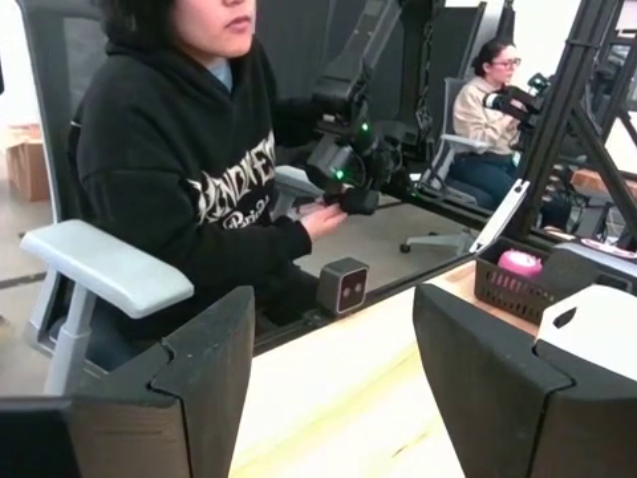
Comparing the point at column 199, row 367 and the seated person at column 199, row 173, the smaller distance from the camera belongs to the point at column 199, row 367.
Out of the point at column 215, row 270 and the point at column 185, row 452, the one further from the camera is the point at column 215, row 270.
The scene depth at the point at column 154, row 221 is 504 millimeters.
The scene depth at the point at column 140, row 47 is 534 millimeters.
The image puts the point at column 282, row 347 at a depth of 409 millimeters.
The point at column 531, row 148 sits 710 millimeters from the camera.
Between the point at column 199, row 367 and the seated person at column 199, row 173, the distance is 514 millimeters.
